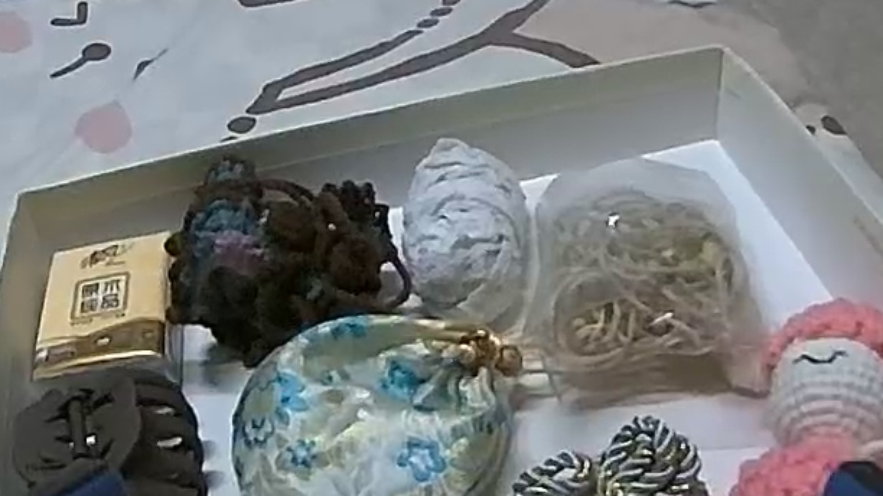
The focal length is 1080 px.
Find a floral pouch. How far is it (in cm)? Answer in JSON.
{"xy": [375, 424], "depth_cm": 33.3}
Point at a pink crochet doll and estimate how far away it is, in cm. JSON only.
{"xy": [840, 365], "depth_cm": 31.1}
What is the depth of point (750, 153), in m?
0.456
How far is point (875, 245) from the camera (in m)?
0.370
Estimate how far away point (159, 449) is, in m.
0.328
